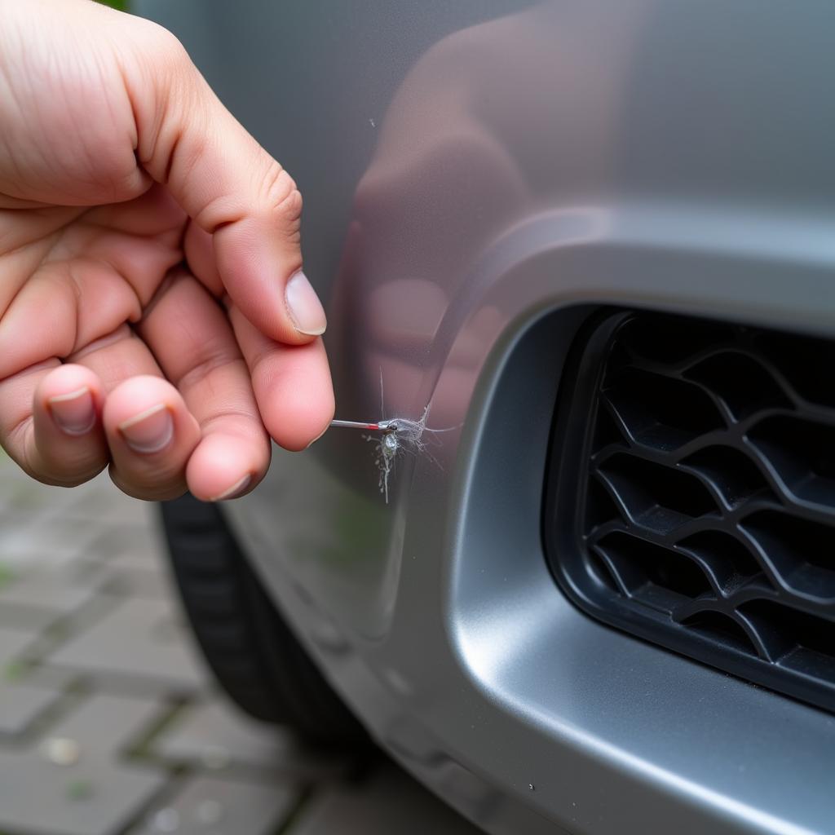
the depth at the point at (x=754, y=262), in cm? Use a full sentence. From the lens, the point at (x=754, y=262) is about 44.8 centimeters away.
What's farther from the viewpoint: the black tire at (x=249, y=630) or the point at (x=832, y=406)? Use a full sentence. In this photo, of the black tire at (x=249, y=630) and the point at (x=832, y=406), the more distant one is the black tire at (x=249, y=630).
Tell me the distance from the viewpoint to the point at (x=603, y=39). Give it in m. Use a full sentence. Looking through the camera, the point at (x=603, y=39) is about 0.462 meters away.
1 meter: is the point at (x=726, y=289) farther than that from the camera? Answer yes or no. no
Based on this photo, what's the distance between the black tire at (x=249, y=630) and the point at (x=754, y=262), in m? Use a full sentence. The distance from the black tire at (x=249, y=630) to the point at (x=754, y=262) is 0.458 meters.
